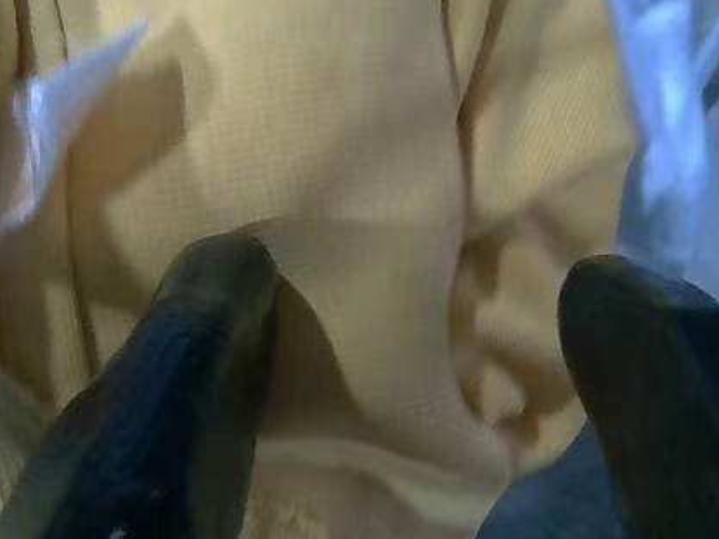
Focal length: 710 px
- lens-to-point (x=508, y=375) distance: 5 inches
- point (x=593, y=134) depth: 5 inches
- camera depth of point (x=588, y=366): 4 inches
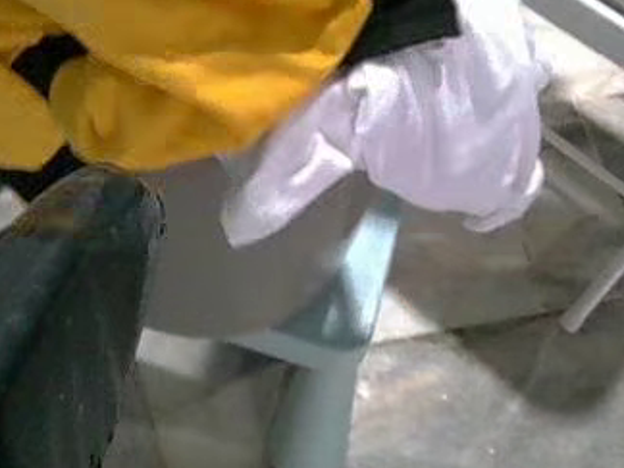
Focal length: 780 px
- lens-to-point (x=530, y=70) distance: 15 inches
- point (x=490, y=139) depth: 15 inches
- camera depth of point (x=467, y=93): 14 inches
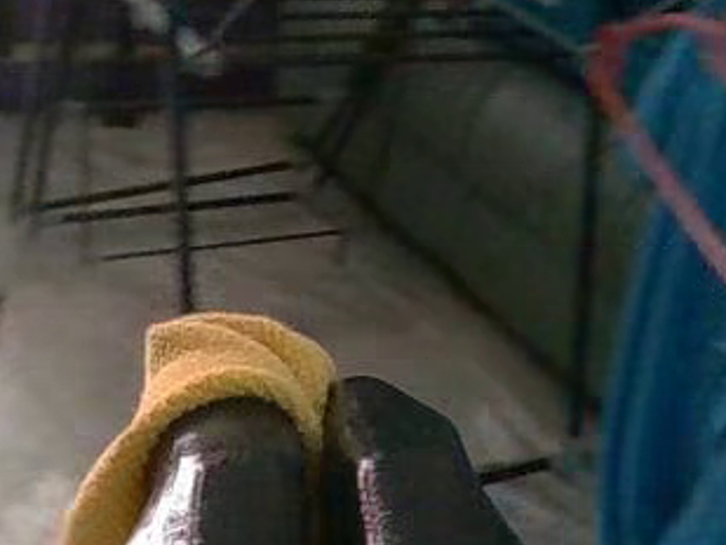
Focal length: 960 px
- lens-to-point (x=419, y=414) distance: 3 inches
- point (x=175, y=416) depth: 3 inches
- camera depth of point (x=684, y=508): 31 inches
